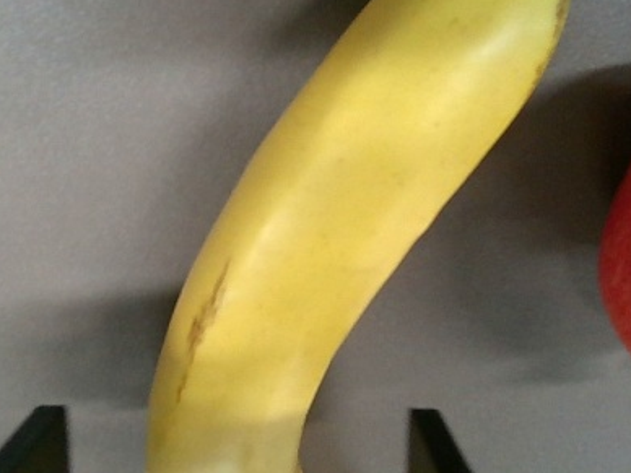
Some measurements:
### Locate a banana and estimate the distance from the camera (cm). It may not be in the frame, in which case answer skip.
339,249, 12.3 cm

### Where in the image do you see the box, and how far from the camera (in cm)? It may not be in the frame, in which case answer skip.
skip

